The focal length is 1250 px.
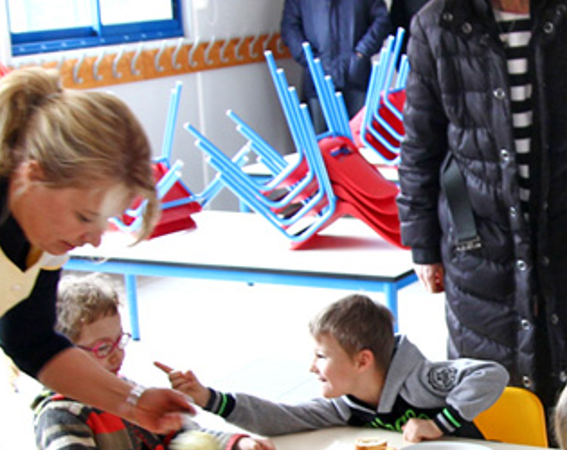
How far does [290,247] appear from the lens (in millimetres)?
4304

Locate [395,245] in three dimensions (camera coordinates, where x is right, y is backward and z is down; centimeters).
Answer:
(38, -431, 7)

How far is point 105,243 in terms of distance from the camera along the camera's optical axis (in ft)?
15.0

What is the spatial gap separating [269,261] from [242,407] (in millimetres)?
1683

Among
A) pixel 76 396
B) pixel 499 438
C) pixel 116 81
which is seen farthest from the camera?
pixel 116 81

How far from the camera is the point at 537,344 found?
2749mm

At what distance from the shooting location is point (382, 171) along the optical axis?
17.0ft

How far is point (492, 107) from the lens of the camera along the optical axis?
2696 millimetres

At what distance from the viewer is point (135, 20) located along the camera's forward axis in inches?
301

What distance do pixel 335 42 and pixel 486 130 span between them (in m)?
5.61

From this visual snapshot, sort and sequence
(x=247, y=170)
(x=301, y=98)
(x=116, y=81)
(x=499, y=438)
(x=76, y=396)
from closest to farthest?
(x=76, y=396)
(x=499, y=438)
(x=247, y=170)
(x=116, y=81)
(x=301, y=98)

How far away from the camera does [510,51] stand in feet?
8.87

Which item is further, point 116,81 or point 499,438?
point 116,81

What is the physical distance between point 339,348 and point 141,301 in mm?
3953

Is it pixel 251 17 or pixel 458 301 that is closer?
pixel 458 301

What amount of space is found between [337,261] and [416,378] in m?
1.56

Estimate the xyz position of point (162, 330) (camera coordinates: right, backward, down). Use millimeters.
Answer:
(-545, -5778, 478)

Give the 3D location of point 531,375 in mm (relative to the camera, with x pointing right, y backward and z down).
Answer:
(551, -2758, 334)

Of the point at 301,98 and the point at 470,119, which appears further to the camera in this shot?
the point at 301,98

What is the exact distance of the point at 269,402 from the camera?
253cm

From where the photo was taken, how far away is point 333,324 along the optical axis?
2.53 meters

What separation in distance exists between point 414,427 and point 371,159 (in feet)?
10.4

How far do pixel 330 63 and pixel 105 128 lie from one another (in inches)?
260
